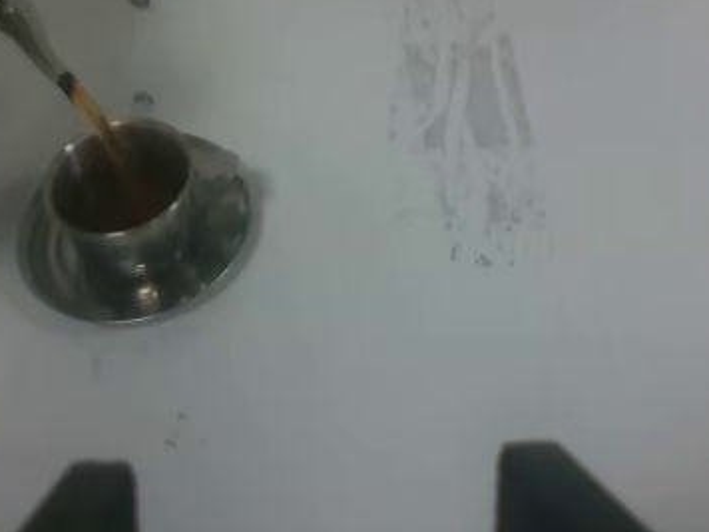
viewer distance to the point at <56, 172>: 0.442 meters
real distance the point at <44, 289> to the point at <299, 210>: 0.103 meters
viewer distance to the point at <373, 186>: 0.472 meters
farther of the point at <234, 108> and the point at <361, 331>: The point at <234, 108>
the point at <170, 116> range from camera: 0.506 meters
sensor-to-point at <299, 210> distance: 0.468 meters
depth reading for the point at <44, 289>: 0.450 meters
